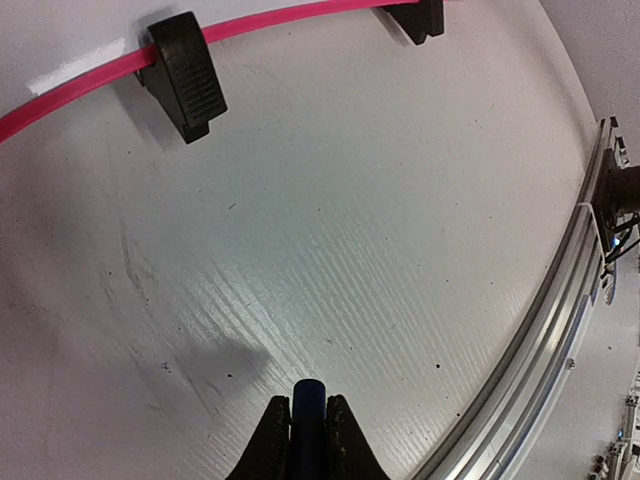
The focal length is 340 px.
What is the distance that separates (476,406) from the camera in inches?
7.30

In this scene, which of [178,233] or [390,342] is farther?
[390,342]

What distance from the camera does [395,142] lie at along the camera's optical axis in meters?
0.173

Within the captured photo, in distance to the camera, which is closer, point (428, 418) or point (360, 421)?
point (360, 421)

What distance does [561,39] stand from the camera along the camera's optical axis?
39.7 cm

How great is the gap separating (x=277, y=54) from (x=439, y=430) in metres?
0.224

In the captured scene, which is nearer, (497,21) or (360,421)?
(360,421)

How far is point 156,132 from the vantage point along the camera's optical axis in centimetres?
11.8

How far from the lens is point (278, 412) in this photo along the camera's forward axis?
0.080 meters

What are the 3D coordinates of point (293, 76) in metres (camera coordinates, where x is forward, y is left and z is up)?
(0.148, 0.008, 0.074)

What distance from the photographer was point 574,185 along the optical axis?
30.6cm

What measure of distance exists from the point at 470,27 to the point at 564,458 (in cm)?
45.7

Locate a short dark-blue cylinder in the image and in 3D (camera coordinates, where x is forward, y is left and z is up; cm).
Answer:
(308,425), at (8.1, 0.1, -5.1)

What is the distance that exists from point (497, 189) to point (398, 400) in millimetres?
157

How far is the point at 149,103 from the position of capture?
0.382ft

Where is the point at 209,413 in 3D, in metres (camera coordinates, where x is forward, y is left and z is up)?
(0.116, 0.040, -0.070)

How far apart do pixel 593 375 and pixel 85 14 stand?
516mm

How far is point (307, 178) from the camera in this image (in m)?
0.146
